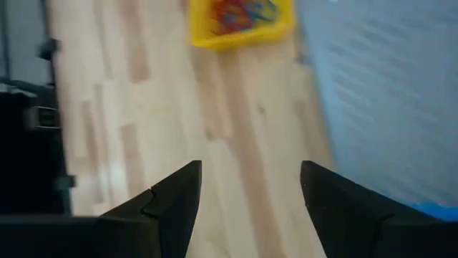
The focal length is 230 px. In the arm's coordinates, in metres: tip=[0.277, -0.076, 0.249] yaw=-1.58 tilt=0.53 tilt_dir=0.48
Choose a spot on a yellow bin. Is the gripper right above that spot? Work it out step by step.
Yellow bin: pixel (273, 31)
Where the gripper would land: (281, 160)
Error right in the image ≈ -0.006 m
Error up in the image ≈ 0.182 m
Image right, in the arm's axes = (cos(yaw), sin(yaw)) = (cos(-1.58), sin(-1.58)) = (-0.009, -1.000)
Image up, in the arm's axes = (-sin(yaw), cos(yaw)) = (1.000, -0.009)
Move = error right × image right + error up × image up = -0.006 × (-0.009, -1.000) + 0.182 × (1.000, -0.009) = (0.182, 0.004) m
New position = tip + move = (0.277, -0.076) + (0.182, 0.004) = (0.459, -0.072) m
Length of the move = √(0.182² + 0.004²) = 0.182 m
Lined up (within 0.02 m)? 0.182 ≥ 0.02, so no
